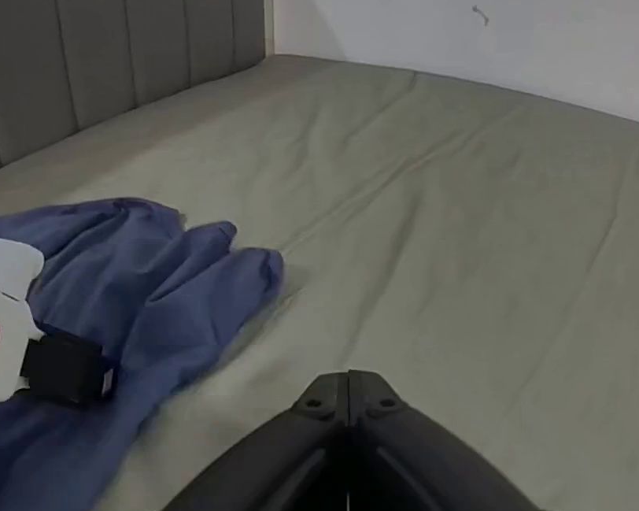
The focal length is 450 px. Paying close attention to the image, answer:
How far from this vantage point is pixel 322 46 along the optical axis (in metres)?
1.129

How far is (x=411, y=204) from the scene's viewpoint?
53.0 cm

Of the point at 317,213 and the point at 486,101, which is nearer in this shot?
the point at 317,213

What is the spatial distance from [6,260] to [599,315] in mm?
496

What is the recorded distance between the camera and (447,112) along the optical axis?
79.1cm

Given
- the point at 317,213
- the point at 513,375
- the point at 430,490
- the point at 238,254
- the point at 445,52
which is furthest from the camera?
the point at 445,52

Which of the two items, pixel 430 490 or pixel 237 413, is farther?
pixel 237 413

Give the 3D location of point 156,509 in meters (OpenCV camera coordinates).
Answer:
(-0.105, 0.166, 0.251)

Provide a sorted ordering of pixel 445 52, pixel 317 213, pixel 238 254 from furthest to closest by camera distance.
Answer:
pixel 445 52
pixel 317 213
pixel 238 254

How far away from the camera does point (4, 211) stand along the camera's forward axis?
1.721 feet

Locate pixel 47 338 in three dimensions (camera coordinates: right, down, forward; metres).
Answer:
(-0.181, 0.061, 0.264)

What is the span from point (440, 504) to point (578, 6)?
1051 mm

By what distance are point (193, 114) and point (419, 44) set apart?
589 millimetres

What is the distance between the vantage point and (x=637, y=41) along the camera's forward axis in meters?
0.729

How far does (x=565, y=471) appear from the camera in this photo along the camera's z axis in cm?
26.2

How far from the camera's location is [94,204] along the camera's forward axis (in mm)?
511

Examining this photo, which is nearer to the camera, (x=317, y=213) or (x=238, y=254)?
(x=238, y=254)

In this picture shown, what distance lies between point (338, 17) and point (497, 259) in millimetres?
888

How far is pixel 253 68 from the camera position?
1.056 m

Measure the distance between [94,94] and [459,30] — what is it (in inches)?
32.31

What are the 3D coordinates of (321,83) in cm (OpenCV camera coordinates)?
(0.2, -37.7, 93.1)

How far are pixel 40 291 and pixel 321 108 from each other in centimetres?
58.6

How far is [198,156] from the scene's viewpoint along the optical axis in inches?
25.13
